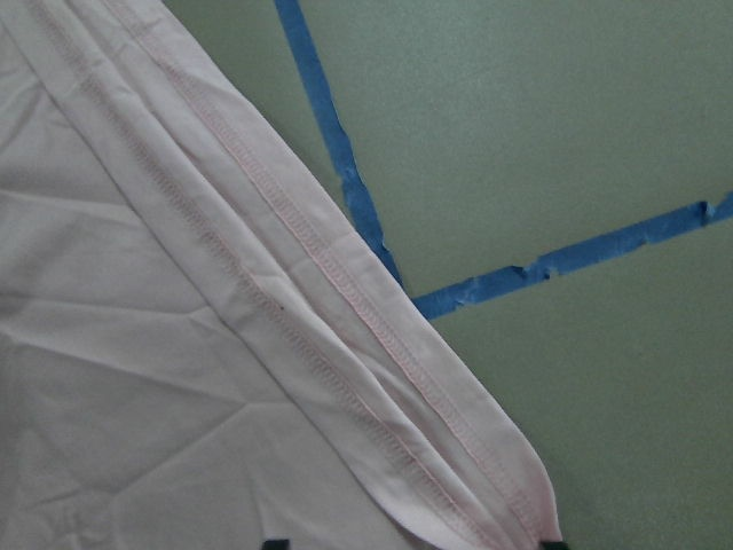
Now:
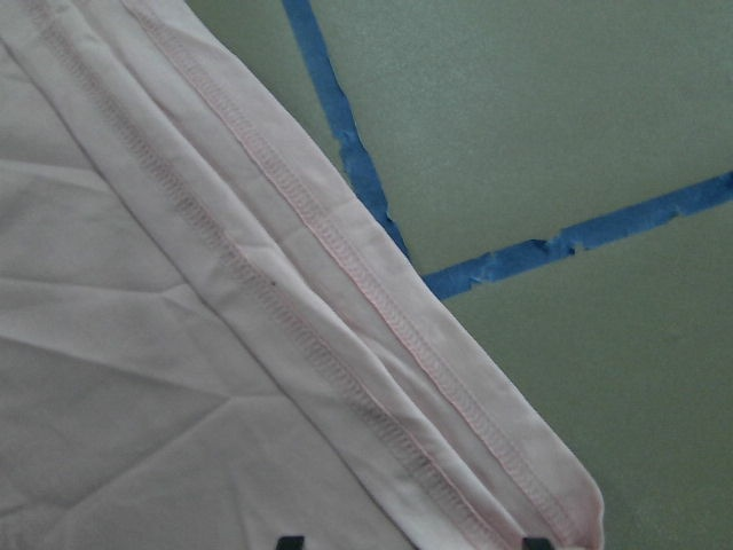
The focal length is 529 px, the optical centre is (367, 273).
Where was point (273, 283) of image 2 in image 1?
[282, 306]
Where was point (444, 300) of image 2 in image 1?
[432, 320]
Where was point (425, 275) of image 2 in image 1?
[415, 298]
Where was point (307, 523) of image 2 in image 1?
[311, 510]
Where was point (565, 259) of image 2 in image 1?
[540, 283]
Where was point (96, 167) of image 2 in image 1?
[131, 204]
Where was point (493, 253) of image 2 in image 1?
[475, 278]
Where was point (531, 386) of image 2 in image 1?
[506, 397]
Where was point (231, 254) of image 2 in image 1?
[246, 282]
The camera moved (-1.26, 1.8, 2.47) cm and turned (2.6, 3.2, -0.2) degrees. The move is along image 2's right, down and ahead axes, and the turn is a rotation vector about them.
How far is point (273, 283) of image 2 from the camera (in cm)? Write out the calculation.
Same point in image 1: (282, 306)
Lens distortion: small
Corrected for the turn = (282, 306) rotated by (-2.6, -3.2, 0.2) degrees = (251, 330)
Parallax in y = 330 - 283 = 47 px
Pixels from centre = 330 - 273 = 57 px
Depth = (focal length * move down - pixels from centre * move ahead) / parallax = (529 * 1.8 - 57 * 2.47) / 47 = (952.2 - 140.79) / 47 = 811.41 / 47 = 17.3 cm
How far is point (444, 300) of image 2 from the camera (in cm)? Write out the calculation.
Same point in image 1: (432, 320)
Lens distortion: small
Corrected for the turn = (432, 320) rotated by (-2.6, -3.2, 0.2) degrees = (402, 344)
Parallax in y = 344 - 300 = 44 px
Pixels from centre = 344 - 273 = 71 px
Depth = (focal length * move down - pixels from centre * move ahead) / parallax = (529 * 1.8 - 71 * 2.47) / 44 = (952.2 - 175.37) / 44 = 776.83 / 44 = 17.7 cm
